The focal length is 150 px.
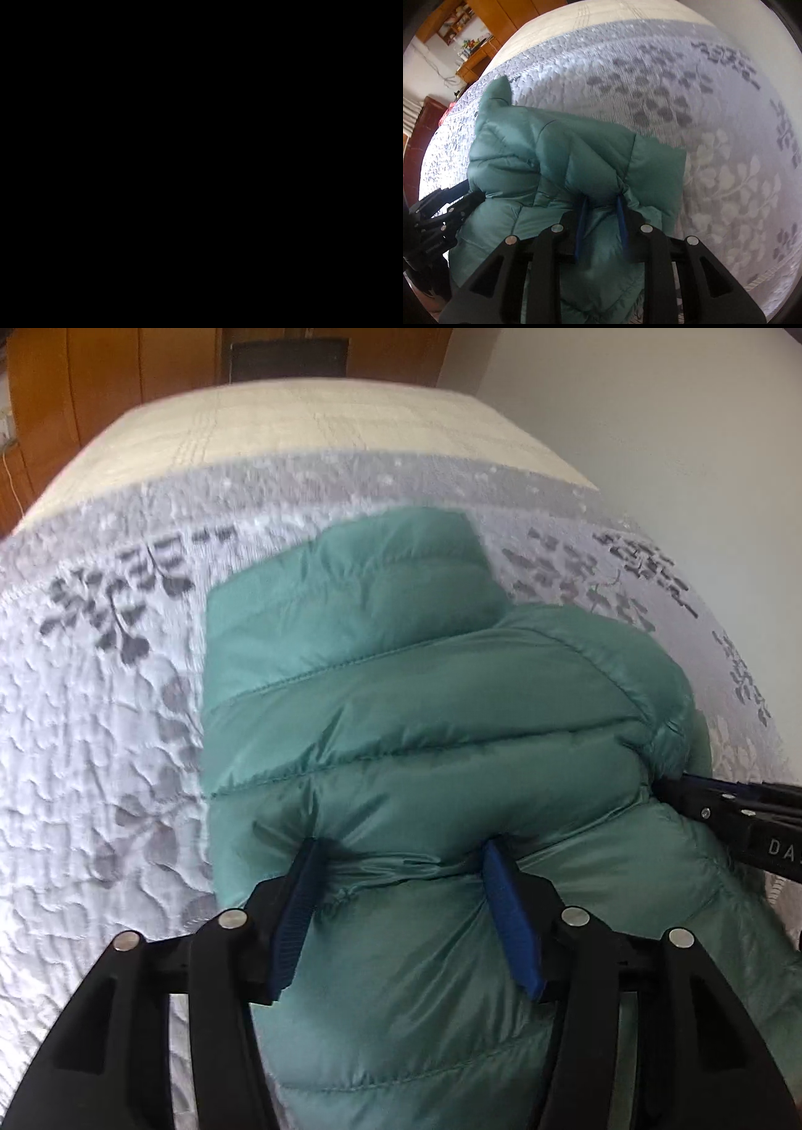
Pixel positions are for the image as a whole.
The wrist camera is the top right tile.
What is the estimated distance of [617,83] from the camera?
207 mm

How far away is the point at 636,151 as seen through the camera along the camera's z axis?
0.393ft

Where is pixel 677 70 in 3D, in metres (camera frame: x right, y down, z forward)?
(0.123, -0.154, 0.193)

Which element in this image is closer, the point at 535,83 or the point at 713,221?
the point at 713,221

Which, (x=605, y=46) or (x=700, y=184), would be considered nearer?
(x=700, y=184)

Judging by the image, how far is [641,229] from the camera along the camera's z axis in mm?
76

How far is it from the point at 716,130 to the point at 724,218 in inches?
4.34

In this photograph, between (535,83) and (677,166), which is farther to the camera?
(535,83)

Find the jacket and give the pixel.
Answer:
[553, 159]

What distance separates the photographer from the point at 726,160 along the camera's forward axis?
0.14 meters

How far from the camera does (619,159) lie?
0.12 m

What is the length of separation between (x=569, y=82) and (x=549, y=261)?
0.25m

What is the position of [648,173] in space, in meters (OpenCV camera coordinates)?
(0.037, 0.006, 0.117)

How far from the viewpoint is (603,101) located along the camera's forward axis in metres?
0.20

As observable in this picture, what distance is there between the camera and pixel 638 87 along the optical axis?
196mm

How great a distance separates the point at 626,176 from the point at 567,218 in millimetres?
56

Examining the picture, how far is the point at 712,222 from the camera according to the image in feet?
0.41

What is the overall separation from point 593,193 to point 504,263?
7.8 centimetres

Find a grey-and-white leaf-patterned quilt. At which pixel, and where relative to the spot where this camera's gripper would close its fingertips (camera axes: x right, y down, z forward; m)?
(714, 162), offset (0.130, -0.040, 0.014)
